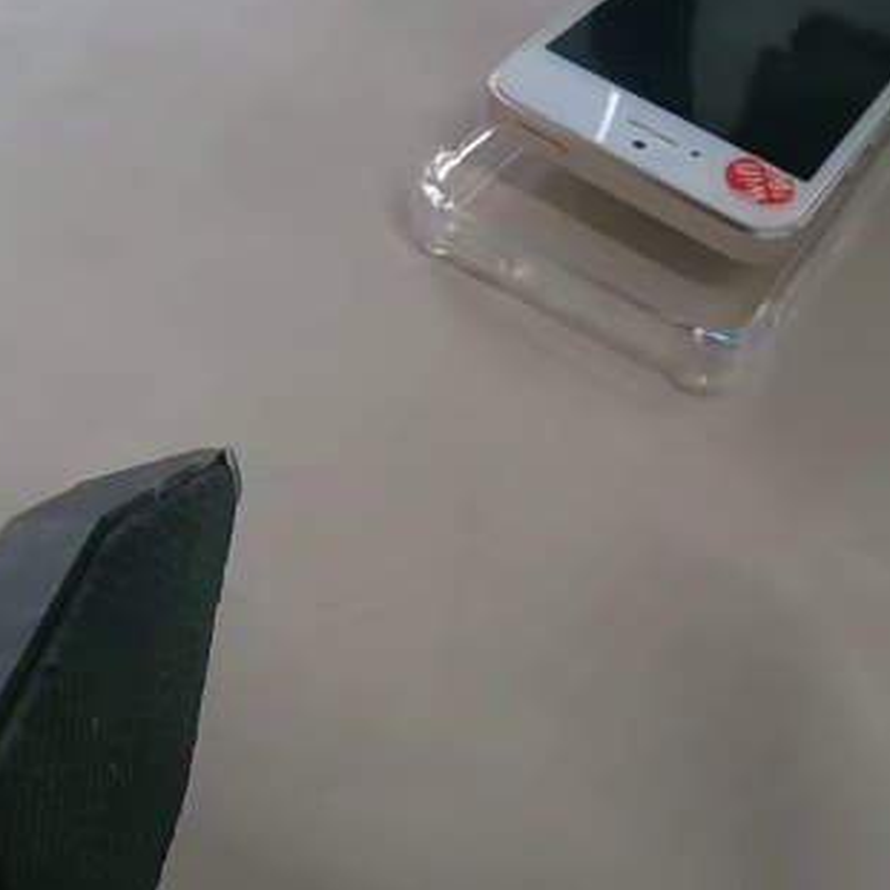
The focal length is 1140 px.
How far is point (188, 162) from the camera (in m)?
0.159
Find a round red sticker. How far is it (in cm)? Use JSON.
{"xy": [756, 182], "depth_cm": 16.1}
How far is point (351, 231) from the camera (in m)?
0.157
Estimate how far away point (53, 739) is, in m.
0.063
